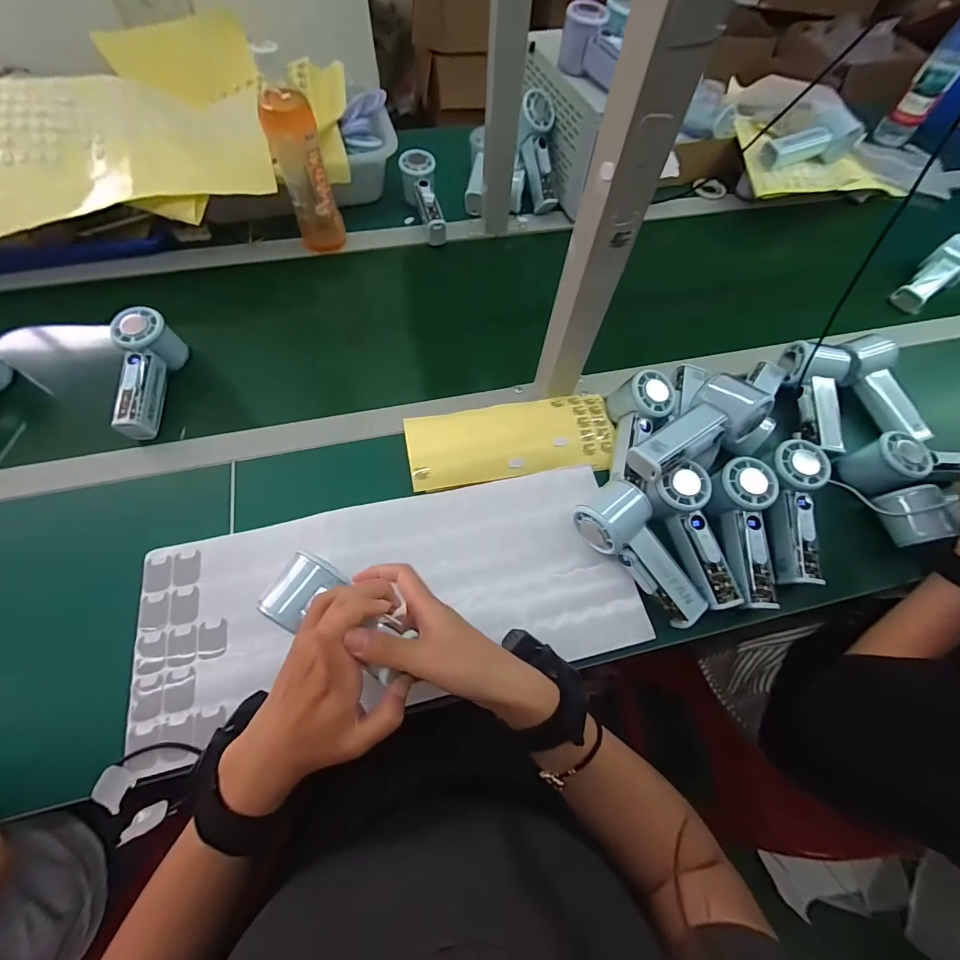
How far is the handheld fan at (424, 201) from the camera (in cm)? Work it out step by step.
Endpoints: (414, 148), (431, 246)
Physical span ≈ 15.8 cm
Span in the image = √((431 - 414)² + (246 - 148)²) = 99 px
Focal length ≈ 400 px
Distance = focal length · physical span / span in the image = 400 · 15.8 / 99 = 63.8 cm
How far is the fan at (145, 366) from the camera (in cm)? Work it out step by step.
Endpoints: (147, 307), (149, 441)
Physical span ≈ 15.9 cm
Span in the image = √((149 - 147)² + (441 - 307)²) = 134 px
Distance = focal length · physical span / span in the image = 400 · 15.9 / 134 = 47.5 cm
